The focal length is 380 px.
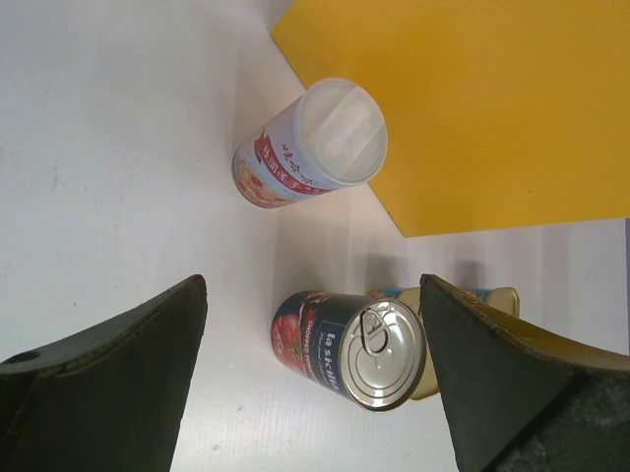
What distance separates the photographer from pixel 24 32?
251 millimetres

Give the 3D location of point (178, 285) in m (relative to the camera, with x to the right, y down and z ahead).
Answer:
(-0.048, 0.017, 0.132)

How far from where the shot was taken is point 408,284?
412mm

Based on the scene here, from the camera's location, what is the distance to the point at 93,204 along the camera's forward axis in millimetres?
265

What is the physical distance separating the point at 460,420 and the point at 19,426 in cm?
10.1

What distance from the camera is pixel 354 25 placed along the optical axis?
0.913 ft

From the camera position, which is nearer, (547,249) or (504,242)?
(504,242)

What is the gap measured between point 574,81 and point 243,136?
23.6 cm

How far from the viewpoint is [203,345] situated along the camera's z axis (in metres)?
0.298

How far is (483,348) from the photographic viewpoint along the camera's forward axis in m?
0.090

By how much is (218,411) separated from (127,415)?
0.235 m

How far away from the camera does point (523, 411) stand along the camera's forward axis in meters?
0.073

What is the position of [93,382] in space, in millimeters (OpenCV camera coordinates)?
(-45, 29, 76)

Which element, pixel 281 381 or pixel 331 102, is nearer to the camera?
pixel 331 102

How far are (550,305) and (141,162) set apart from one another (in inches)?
22.11

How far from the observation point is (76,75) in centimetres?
26.5

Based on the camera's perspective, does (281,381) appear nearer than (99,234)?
No
